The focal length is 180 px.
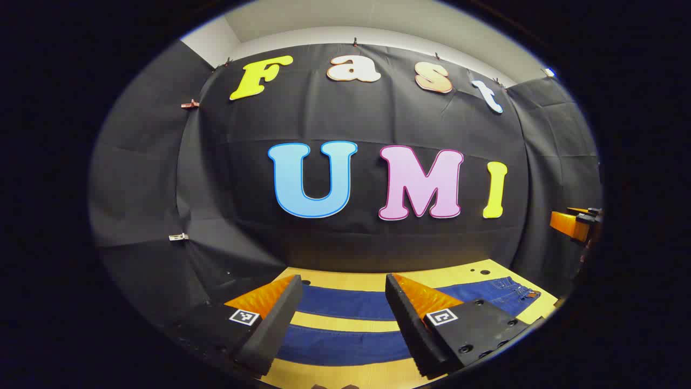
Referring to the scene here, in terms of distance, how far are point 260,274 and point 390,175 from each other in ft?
2.568

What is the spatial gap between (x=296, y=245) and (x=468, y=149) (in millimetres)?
843

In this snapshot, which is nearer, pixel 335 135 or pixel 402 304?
pixel 402 304

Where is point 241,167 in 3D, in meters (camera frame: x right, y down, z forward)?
(-0.427, -0.143, 0.615)

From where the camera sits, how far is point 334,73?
1.720 feet

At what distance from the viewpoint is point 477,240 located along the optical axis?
613mm

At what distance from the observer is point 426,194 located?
0.588 metres

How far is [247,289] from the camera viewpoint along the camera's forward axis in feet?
1.924

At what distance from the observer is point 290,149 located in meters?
0.584

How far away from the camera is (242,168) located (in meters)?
0.616

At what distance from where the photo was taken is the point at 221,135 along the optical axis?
0.588m

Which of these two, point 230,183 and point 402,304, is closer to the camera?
point 402,304

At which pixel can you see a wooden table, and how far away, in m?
[345,323], 0.407 m

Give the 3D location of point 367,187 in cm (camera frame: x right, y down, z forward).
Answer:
(8.2, -4.0, 60.4)

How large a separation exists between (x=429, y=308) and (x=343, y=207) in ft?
1.817

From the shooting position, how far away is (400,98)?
0.537m

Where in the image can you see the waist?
(513, 292)

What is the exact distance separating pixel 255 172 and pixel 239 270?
0.543m
